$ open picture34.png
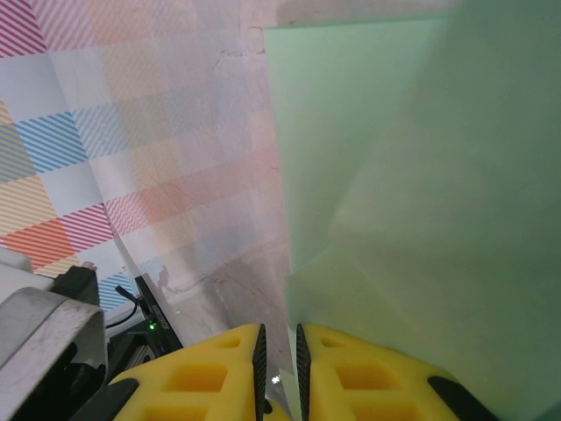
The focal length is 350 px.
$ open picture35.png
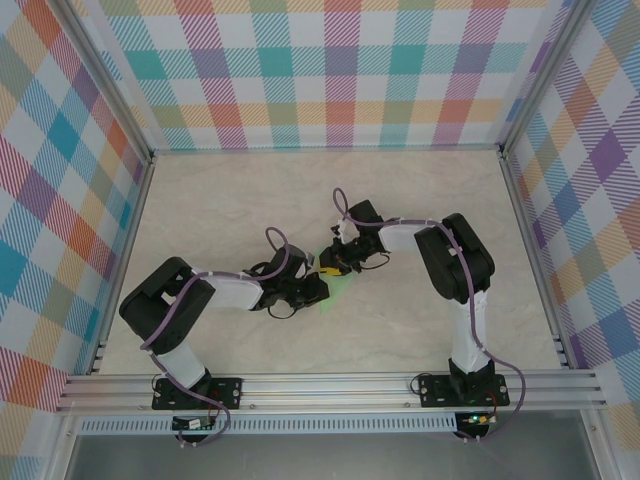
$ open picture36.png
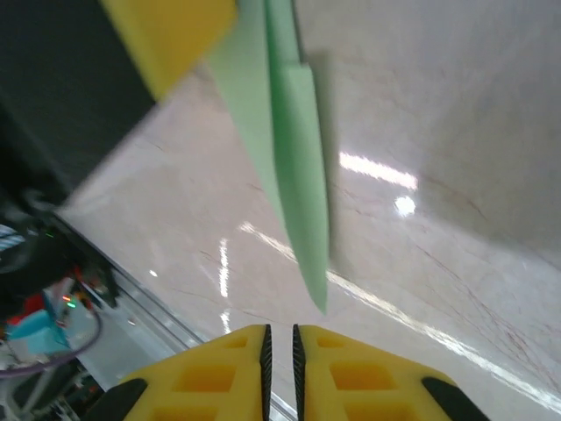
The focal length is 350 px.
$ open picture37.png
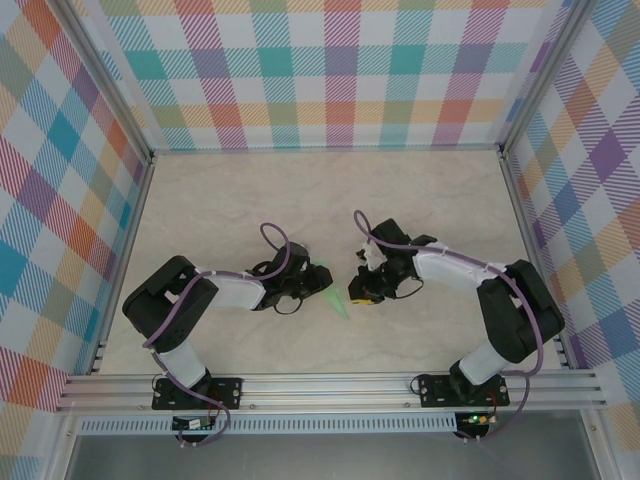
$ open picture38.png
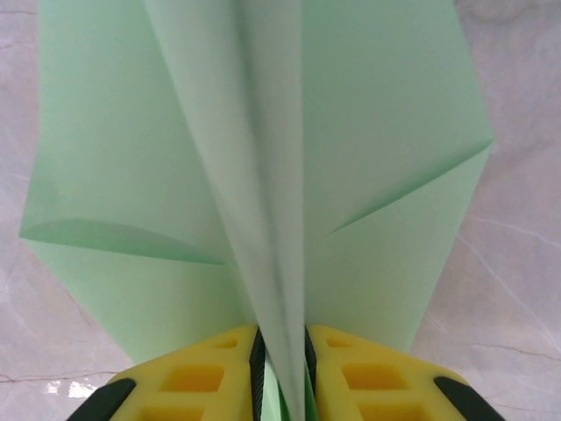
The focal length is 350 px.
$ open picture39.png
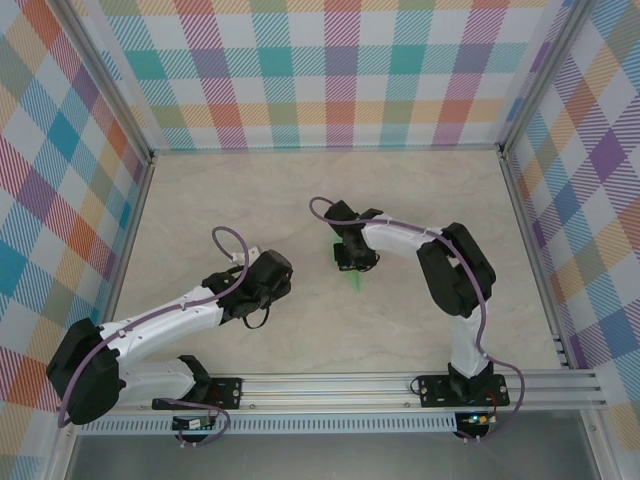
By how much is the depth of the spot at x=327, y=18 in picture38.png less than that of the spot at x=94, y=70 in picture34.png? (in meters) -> 0.169m
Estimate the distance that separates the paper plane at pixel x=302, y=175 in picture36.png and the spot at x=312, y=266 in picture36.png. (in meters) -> 0.044m
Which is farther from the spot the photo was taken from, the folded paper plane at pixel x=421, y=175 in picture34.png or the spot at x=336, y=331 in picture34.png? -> the spot at x=336, y=331 in picture34.png
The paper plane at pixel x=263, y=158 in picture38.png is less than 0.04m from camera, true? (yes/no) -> no
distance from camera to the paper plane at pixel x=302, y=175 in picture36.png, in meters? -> 0.135m
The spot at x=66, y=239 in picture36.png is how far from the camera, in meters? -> 0.392m
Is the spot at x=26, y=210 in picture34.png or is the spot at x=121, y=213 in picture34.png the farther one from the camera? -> the spot at x=26, y=210 in picture34.png
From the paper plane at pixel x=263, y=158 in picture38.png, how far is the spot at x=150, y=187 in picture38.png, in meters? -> 0.028m
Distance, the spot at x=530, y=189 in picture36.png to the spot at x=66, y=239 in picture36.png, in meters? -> 0.433m
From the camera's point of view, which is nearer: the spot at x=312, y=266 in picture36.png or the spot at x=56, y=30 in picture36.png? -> the spot at x=56, y=30 in picture36.png
